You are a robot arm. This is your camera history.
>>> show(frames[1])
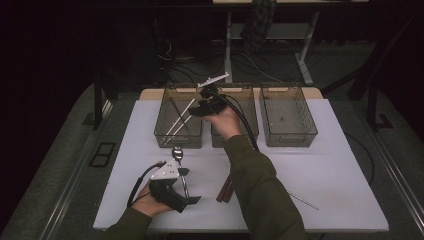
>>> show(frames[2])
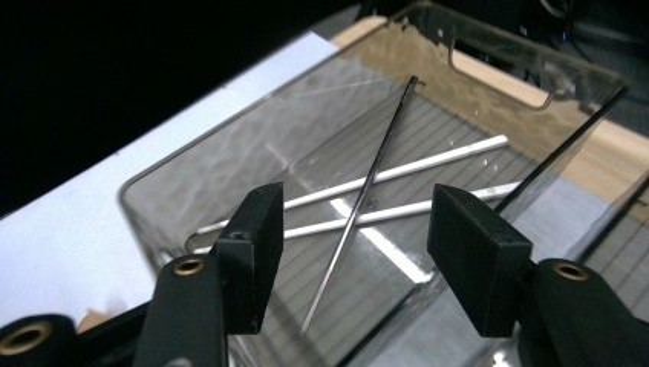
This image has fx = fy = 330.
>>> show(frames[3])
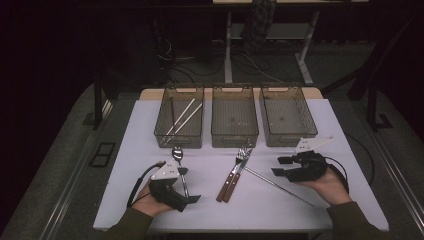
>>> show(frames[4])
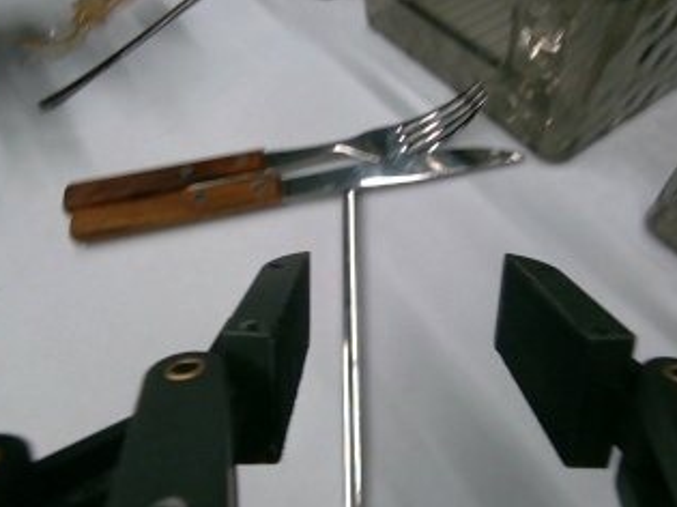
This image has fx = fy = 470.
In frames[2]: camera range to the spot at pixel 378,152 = 0.27 meters
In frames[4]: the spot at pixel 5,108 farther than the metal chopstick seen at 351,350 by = 0.12 meters
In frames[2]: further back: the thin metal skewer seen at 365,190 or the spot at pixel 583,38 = the spot at pixel 583,38
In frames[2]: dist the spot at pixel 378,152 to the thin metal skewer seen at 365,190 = 0.04 meters
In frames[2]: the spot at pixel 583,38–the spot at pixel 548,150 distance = 1.43 meters
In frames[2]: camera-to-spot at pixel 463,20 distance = 0.24 meters
